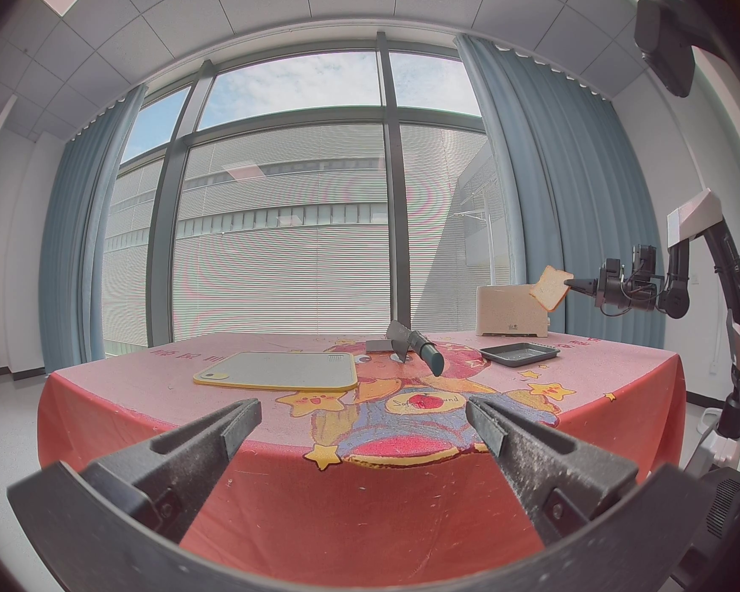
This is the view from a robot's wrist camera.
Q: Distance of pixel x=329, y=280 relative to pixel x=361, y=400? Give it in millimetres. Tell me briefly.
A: The distance of pixel x=361, y=400 from pixel x=329, y=280 is about 830 mm.
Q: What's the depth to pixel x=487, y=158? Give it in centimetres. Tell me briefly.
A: From the lens, pixel x=487, y=158 is about 105 cm away.
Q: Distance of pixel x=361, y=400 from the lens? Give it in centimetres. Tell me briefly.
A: From where the picture was taken, pixel x=361, y=400 is about 24 cm away.
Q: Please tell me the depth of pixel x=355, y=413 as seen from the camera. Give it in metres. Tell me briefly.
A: Looking through the camera, pixel x=355, y=413 is about 0.21 m away.
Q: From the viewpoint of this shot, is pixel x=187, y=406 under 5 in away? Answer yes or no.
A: No
